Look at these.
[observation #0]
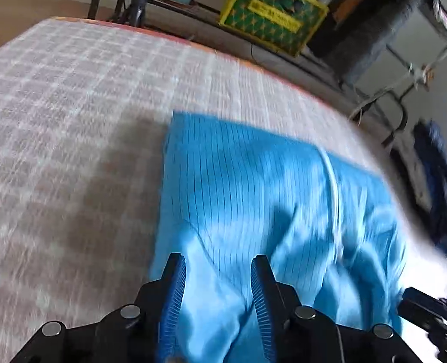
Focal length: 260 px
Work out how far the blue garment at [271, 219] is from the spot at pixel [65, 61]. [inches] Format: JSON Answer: {"estimate_in": 13.6}
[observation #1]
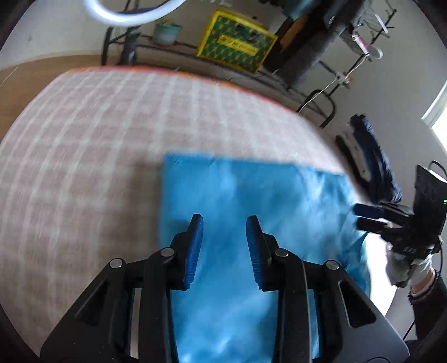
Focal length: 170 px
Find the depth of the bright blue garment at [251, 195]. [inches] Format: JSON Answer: {"estimate_in": 6.8}
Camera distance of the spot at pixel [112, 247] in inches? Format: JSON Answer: {"estimate_in": 4.6}
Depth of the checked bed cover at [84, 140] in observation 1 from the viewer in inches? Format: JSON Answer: {"estimate_in": 6.2}
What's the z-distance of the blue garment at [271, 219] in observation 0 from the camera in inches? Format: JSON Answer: {"estimate_in": 7.8}
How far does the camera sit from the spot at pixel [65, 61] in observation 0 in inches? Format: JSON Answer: {"estimate_in": 11.7}
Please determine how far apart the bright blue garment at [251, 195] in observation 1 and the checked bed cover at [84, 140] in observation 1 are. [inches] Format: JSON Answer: {"estimate_in": 8.5}
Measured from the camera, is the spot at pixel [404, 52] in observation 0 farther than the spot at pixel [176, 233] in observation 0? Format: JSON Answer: {"estimate": true}
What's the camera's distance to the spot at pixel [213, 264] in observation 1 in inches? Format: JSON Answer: {"estimate_in": 4.9}
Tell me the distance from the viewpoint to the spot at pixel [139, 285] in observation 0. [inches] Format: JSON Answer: {"estimate_in": 6.9}
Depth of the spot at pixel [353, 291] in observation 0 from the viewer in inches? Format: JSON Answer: {"estimate_in": 7.9}
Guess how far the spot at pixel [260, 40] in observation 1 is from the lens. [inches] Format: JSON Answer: {"estimate_in": 24.8}
